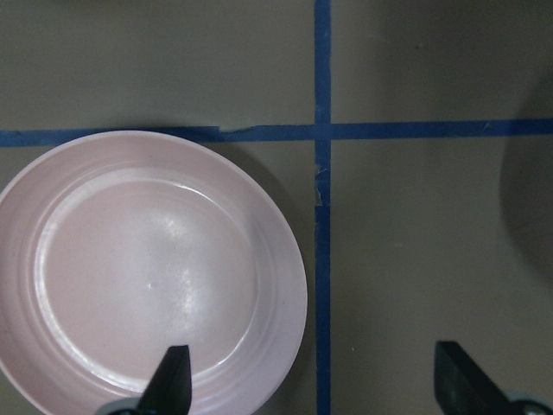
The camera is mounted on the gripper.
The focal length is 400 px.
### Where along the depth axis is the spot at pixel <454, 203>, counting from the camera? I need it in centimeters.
around 24.1cm

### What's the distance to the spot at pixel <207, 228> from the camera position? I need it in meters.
around 0.245m

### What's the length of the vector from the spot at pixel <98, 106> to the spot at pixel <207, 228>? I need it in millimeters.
around 95mm

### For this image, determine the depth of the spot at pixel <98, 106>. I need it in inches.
around 9.2in

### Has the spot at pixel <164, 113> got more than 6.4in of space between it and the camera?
yep

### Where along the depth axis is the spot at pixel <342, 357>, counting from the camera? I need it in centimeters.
around 26.0cm

